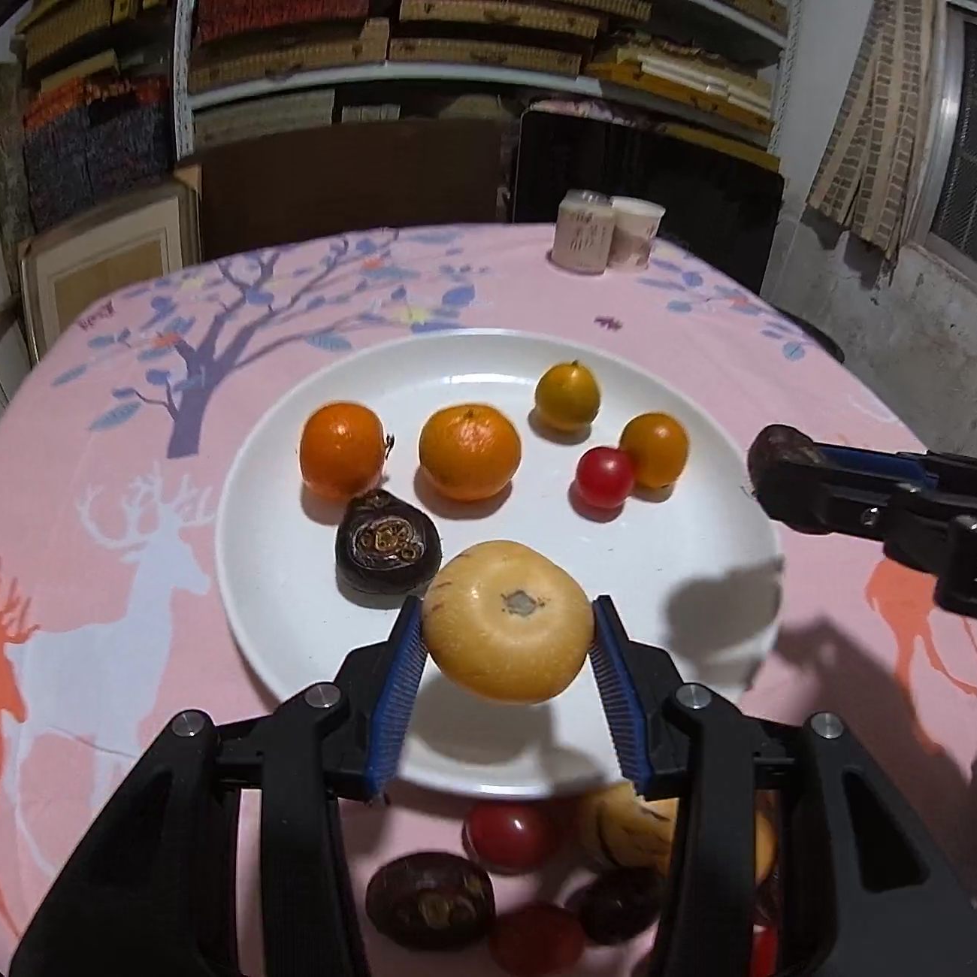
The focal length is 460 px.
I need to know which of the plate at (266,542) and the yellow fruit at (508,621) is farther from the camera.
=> The farther one is the plate.
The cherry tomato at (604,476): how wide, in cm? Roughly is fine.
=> 3 centimeters, roughly.
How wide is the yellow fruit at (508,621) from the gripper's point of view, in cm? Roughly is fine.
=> Just about 4 centimeters.
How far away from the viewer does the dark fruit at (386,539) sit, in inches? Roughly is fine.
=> 7 inches or so.
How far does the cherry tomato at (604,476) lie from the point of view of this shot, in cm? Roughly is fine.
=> It's roughly 22 centimeters from the lens.
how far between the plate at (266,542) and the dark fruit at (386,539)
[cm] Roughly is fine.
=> Approximately 6 centimeters.
